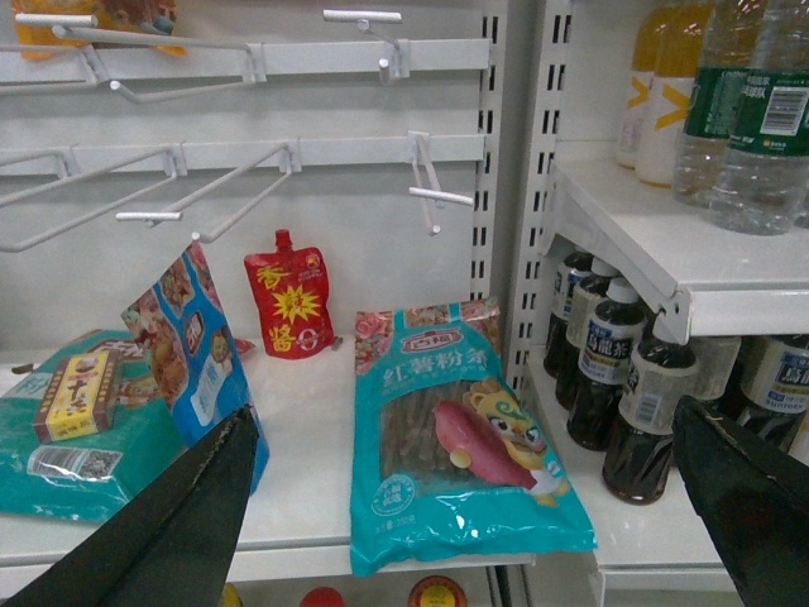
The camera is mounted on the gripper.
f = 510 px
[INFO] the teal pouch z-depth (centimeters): 48.1
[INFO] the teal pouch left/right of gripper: right
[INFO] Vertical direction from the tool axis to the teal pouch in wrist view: down
